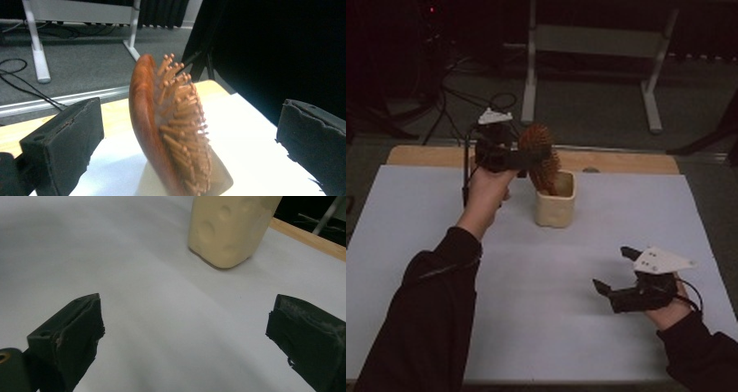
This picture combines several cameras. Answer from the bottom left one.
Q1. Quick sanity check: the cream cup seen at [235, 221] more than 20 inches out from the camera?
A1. no

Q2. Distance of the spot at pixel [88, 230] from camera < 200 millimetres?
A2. no

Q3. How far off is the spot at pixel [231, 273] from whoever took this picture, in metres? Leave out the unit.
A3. 0.271

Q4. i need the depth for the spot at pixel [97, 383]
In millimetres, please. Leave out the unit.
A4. 161

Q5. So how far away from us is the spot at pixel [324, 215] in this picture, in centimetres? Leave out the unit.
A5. 136.1

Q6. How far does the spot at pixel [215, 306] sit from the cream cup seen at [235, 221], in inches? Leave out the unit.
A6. 3.8

